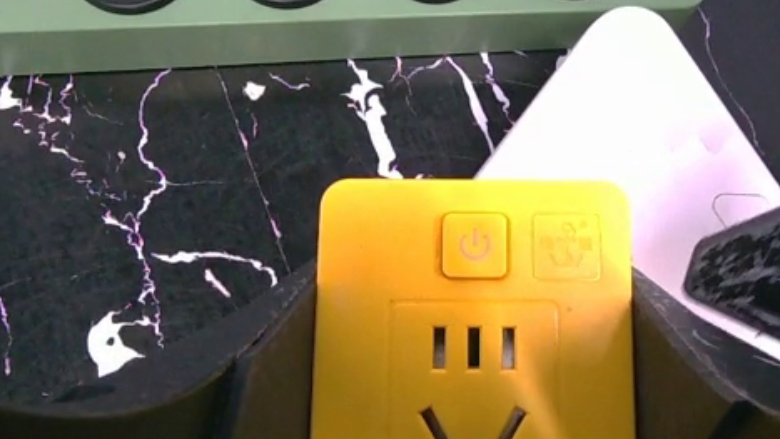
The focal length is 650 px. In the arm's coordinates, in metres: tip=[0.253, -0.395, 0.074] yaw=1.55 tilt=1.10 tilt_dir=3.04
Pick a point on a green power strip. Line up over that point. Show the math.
Green power strip: pixel (24, 20)
Going straight down, the gripper lands at: (480, 282)
Gap right in the picture: about -0.128 m
Gap up in the picture: about 0.075 m
Picture right, in the arm's axes = (cos(yaw), sin(yaw)) = (cos(1.55), sin(1.55)) = (0.021, 1.000)
Picture up, in the arm's axes = (-sin(yaw), cos(yaw)) = (-1.000, 0.021)
Move = gap right * picture right + gap up * picture up = -0.128 * (0.021, 1.000) + 0.075 * (-1.000, 0.021) = (-0.078, -0.126) m
Target = tip + move = (0.253, -0.395) + (-0.078, -0.126) = (0.175, -0.521) m
Distance to move = sqrt((-0.078)^2 + (-0.126)^2) = 0.148 m
Lined up already (within 0.02 m)? 0.148 >= 0.02, so no
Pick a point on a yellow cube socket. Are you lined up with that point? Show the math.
Yellow cube socket: pixel (473, 376)
Going straight down, the gripper lands at: (480, 282)
Gap right in the picture: about -0.006 m
Gap up in the picture: about -0.019 m
Picture right, in the arm's axes = (cos(yaw), sin(yaw)) = (cos(1.55), sin(1.55)) = (0.021, 1.000)
Picture up, in the arm's axes = (-sin(yaw), cos(yaw)) = (-1.000, 0.021)
Move = gap right * picture right + gap up * picture up = -0.006 * (0.021, 1.000) + (-0.019) * (-1.000, 0.021) = (0.019, -0.006) m
Target = tip + move = (0.253, -0.395) + (0.019, -0.006) = (0.272, -0.401) m
Distance to move = sqrt(0.019^2 + (-0.006)^2) = 0.01992 m
Lined up (within 0.02 m)? 0.01992 < 0.02, so yes
